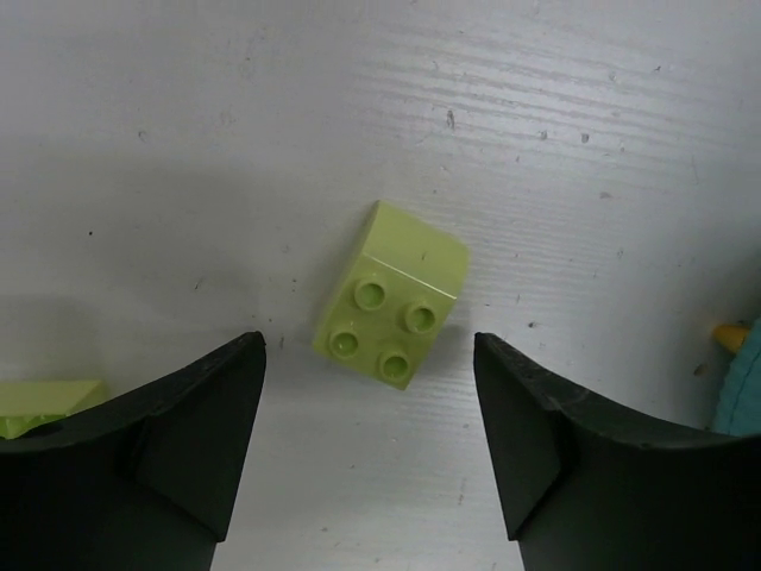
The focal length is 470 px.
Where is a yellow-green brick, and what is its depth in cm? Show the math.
Position in the image: (391, 299)
Opposite edges: (356, 370), (429, 226)
Size in the image = sqrt((429 - 356)**2 + (370 - 226)**2) = 161 px
Real size ~ 5.0 cm
Distance from the camera = focal length * real size / size in the image = 470 * 5.0 / 161 = 14.6 cm
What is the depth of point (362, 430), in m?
0.164
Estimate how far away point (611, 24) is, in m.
0.137
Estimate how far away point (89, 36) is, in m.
0.124
